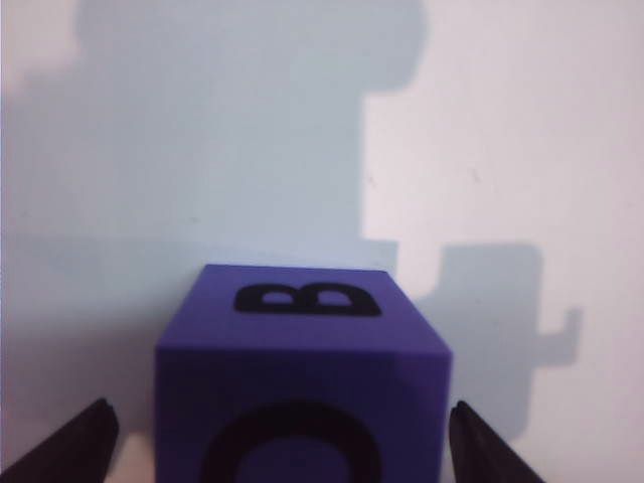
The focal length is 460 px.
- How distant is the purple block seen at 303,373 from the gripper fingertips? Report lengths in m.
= 0.022
